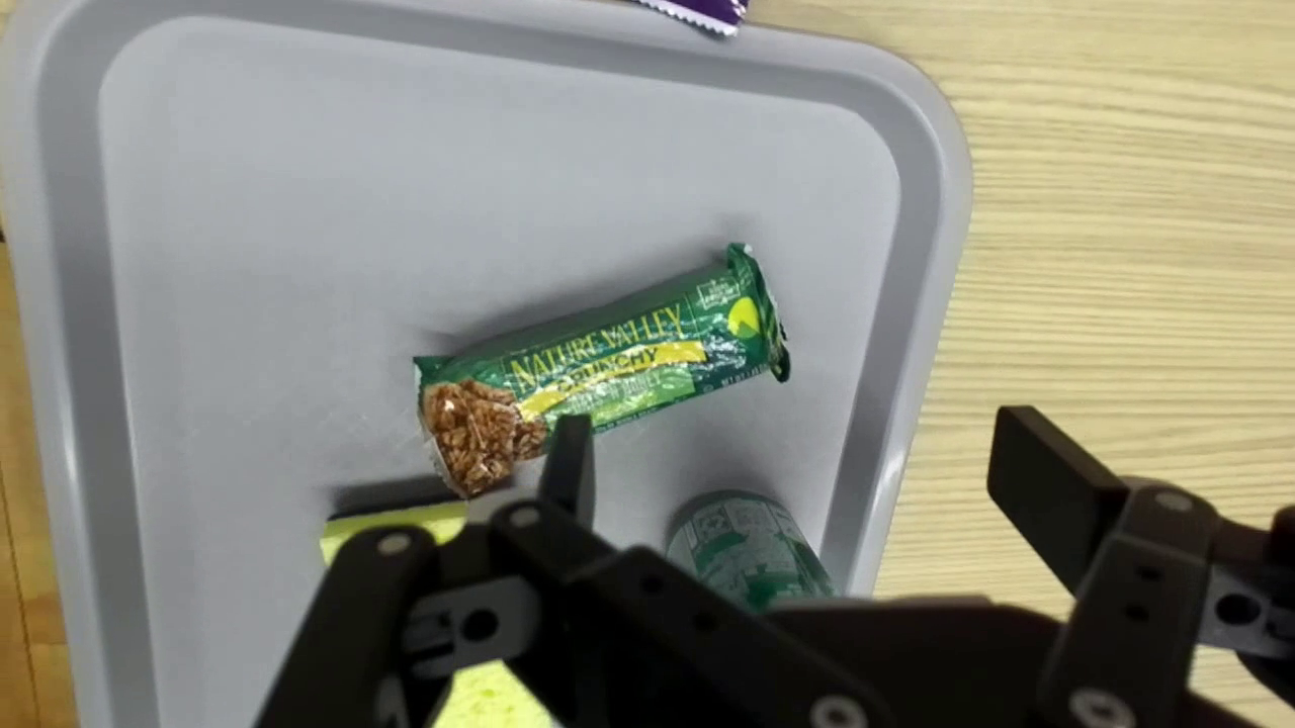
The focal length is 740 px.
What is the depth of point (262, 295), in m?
0.25
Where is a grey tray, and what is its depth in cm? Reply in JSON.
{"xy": [254, 254], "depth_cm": 24.6}
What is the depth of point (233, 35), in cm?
22.3
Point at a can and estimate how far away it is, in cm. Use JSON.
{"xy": [749, 547], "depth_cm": 25.8}
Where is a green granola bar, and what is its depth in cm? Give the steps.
Pixel: (617, 355)
Edges: (427, 433), (776, 308)
Size in the image = √((776 − 427)² + (433 − 308)²) = 371 px
True size ≈ 12.7 cm
Depth = focal length × true size / size in the image = 740 × 12.7 / 371 = 25.3 cm
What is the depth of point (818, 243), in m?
0.27
